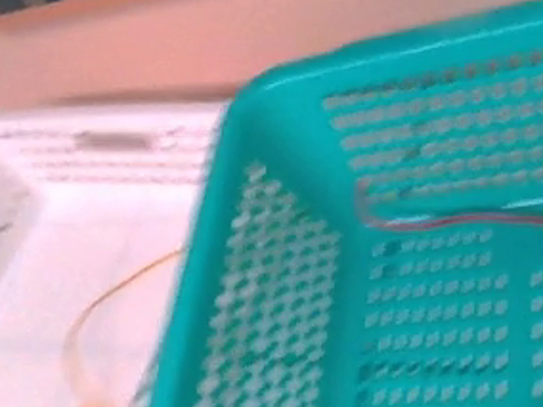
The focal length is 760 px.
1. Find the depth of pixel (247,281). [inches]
14.3 inches
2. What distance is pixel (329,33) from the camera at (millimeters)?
494 millimeters
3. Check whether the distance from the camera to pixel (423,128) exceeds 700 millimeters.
no
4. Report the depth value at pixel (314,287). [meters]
0.400 meters
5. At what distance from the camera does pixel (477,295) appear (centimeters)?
38.4 centimeters
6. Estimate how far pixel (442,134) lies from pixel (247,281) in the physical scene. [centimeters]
12.8 centimeters
